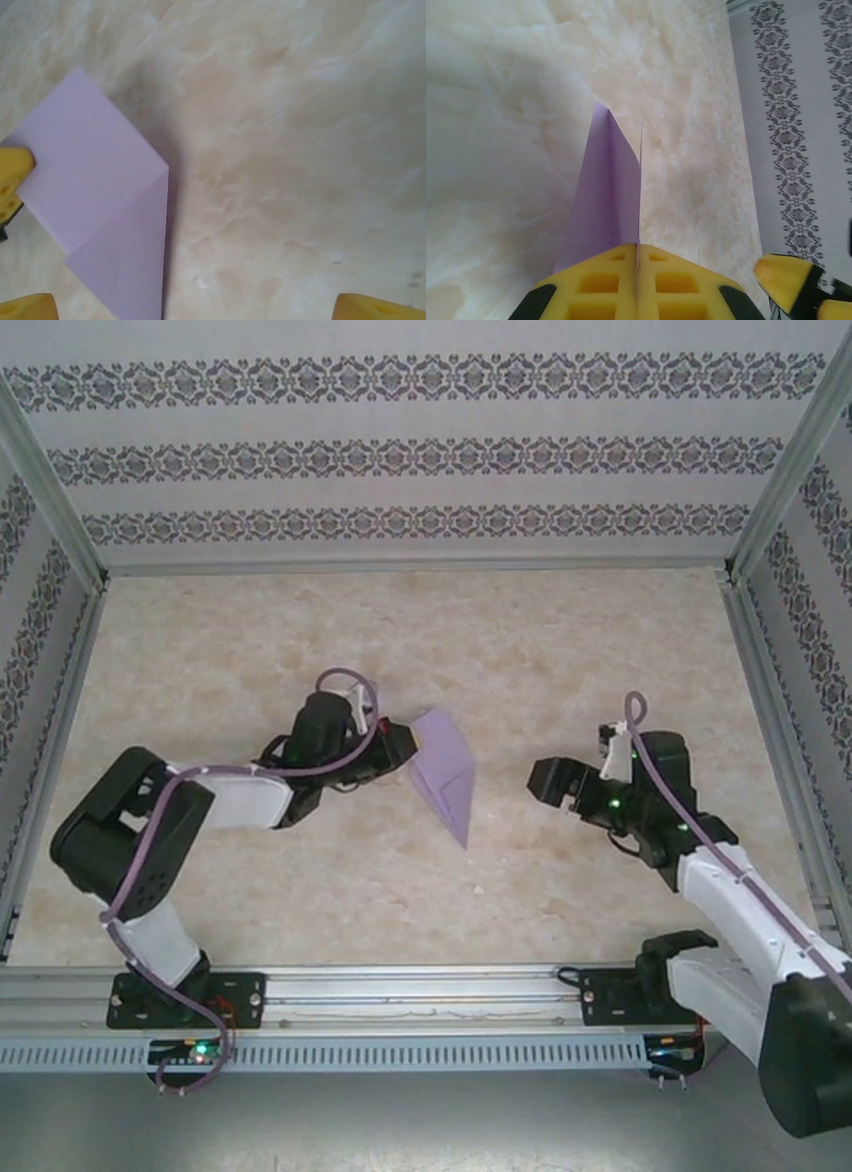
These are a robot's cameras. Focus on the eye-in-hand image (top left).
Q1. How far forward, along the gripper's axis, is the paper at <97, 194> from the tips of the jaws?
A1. 131 millimetres

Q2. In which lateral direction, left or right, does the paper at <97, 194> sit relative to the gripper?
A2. left

